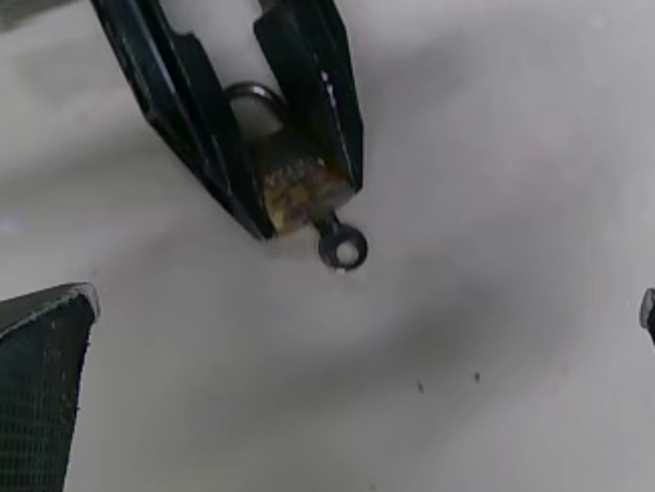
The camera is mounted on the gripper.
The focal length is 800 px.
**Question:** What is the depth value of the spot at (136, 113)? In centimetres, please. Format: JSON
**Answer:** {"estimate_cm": 20.1}

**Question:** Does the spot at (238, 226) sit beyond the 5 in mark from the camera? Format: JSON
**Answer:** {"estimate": true}

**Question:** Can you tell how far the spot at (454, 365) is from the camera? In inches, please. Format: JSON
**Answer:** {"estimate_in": 7.7}

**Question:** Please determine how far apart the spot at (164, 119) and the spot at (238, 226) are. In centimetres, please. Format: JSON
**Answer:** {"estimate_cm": 3.4}

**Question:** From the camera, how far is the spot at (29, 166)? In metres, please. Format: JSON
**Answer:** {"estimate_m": 0.189}

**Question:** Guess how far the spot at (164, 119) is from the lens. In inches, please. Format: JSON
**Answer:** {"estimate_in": 7.0}

